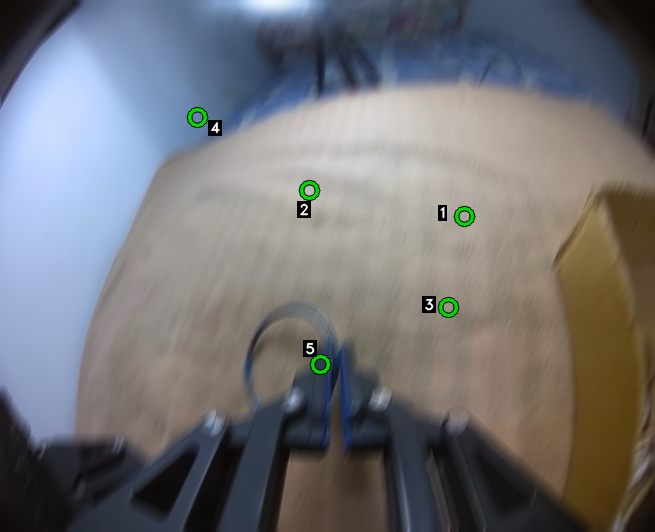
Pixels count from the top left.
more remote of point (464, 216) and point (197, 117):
Point (197, 117)
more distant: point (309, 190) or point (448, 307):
Point (309, 190)
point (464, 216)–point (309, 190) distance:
13.1 centimeters
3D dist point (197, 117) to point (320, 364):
66.8 centimeters
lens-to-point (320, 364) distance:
10.3 centimeters
